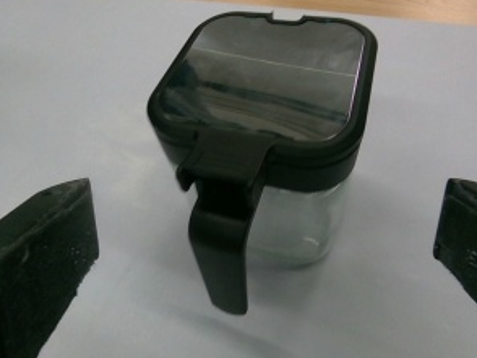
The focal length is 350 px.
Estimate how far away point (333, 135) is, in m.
0.101
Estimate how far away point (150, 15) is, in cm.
33.5
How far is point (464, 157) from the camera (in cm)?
19.6
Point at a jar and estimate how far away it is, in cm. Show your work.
Position in the image: (262, 130)
Edge pixels: (162, 148), (347, 175)
Apparent span = √((347 - 162)² + (175 - 148)²) = 187 px
Real span ≈ 5.9 cm
Distance from the camera = focal length · real span / apparent span = 350 · 5.9 / 187 = 11.0 cm
